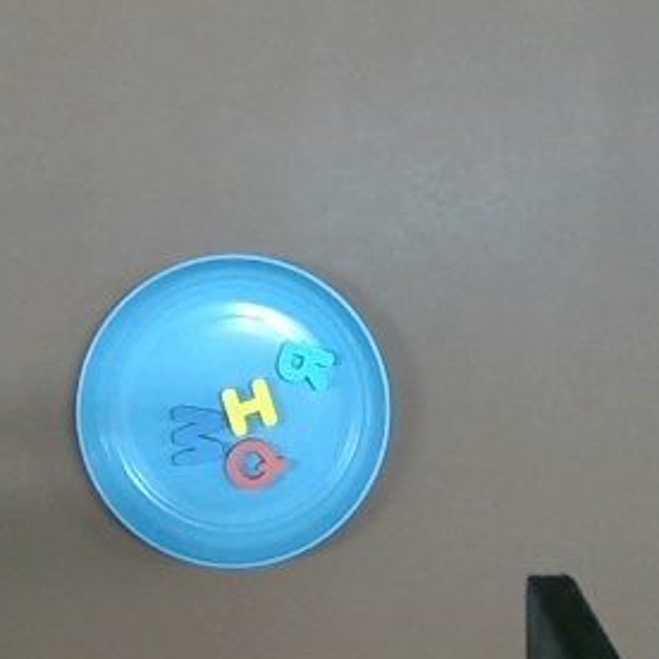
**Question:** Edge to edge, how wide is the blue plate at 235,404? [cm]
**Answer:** Around 19.7 centimeters across.

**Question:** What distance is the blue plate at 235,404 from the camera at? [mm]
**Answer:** Its depth is about 597 millimeters.

